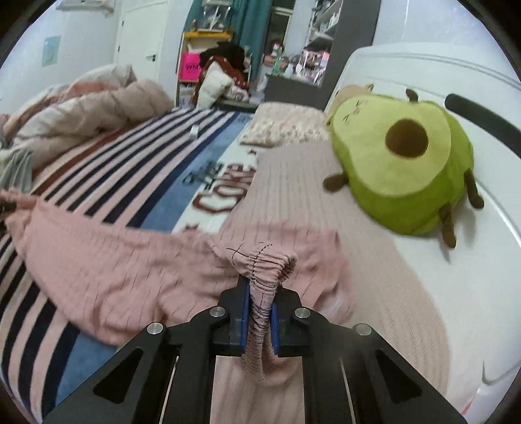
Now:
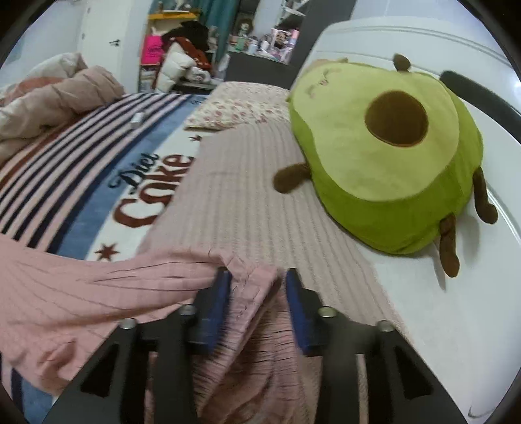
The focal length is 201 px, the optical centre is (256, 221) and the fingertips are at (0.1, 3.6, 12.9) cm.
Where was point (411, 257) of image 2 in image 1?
[421, 238]
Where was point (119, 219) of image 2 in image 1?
[198, 209]
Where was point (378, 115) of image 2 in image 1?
[394, 137]
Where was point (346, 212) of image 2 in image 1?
[373, 205]
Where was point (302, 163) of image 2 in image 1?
[341, 173]
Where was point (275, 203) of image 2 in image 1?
[326, 199]
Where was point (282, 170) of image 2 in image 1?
[328, 177]
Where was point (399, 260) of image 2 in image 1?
[411, 238]
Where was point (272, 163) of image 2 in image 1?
[320, 172]
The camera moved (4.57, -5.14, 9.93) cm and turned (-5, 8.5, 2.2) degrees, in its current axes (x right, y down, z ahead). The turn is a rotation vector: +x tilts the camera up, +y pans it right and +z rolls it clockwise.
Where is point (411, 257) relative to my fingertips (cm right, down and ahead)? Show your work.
In image 1: (421, 238)
Lens distortion: too large to triangulate
Estimated depth ≈ 19.5 cm
Right of the camera ≈ 19.8 cm
Down from the camera ≈ 4.6 cm
Offset = (right, down, depth) - fingertips = (19.8, 4.6, 19.5) - (0.1, 3.6, 12.9) = (19.7, 1.0, 6.6) cm
Is that point where the fingertips would close? no
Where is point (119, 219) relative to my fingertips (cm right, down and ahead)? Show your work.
In image 1: (198, 209)
Lens distortion: too large to triangulate
Estimated depth ≈ 26.6 cm
Right of the camera ≈ -21.8 cm
Down from the camera ≈ -0.3 cm
Offset = (right, down, depth) - fingertips = (-21.8, -0.3, 26.6) - (0.1, 3.6, 12.9) = (-21.9, -3.9, 13.7) cm
Is that point where the fingertips would close? no
